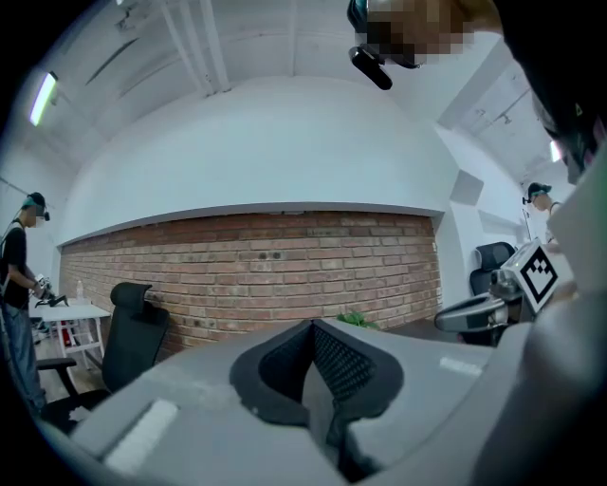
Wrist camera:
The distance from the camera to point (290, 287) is 67.5 cm.
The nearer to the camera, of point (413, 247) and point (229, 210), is point (229, 210).
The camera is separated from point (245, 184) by 62.6 cm.
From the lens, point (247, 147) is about 67.8 cm away.
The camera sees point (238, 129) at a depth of 71.0 cm.
